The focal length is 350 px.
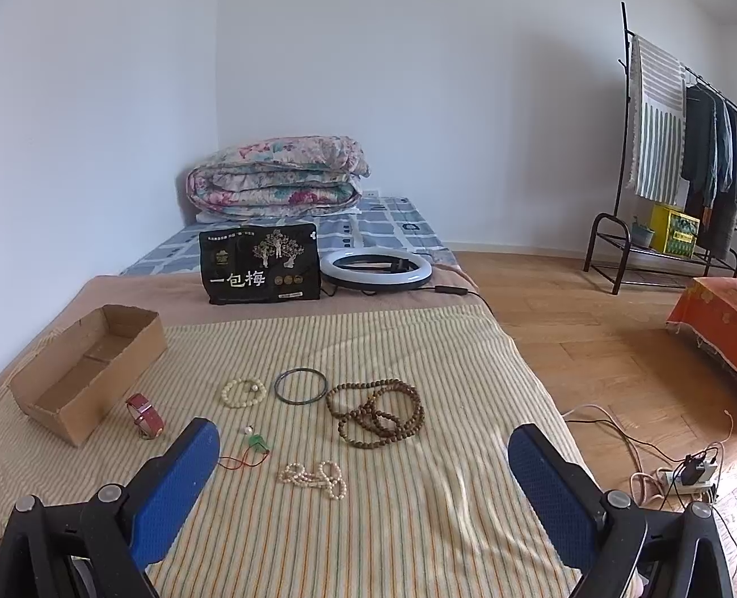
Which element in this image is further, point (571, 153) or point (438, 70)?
point (571, 153)

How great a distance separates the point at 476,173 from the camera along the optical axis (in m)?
1.810

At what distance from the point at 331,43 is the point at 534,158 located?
4.251ft

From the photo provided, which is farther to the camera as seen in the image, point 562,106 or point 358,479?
point 562,106

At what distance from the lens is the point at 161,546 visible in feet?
0.188

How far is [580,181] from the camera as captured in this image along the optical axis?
5.938 feet

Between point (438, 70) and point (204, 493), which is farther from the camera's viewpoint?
point (438, 70)

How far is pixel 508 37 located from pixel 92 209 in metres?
2.094

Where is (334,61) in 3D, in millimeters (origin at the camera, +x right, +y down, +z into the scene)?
(-167, -1238, 1504)

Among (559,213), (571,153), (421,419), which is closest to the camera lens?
(421,419)

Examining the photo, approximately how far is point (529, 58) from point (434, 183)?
0.991 meters

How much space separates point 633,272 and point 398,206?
1638 mm

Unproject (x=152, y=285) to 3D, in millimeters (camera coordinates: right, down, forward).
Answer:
(-528, -40, 742)

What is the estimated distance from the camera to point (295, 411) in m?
0.407

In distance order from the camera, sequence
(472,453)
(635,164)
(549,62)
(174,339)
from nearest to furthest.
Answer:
(472,453) < (174,339) < (635,164) < (549,62)

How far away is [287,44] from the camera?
1.437 meters

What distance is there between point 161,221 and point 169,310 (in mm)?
718

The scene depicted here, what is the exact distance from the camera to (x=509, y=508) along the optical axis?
280 millimetres

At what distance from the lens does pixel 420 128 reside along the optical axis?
5.555ft

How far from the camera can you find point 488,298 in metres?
1.461

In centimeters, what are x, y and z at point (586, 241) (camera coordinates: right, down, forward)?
(146.2, -40.3, 199.4)

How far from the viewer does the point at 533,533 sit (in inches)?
9.82

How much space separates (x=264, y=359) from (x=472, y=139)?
1721 mm
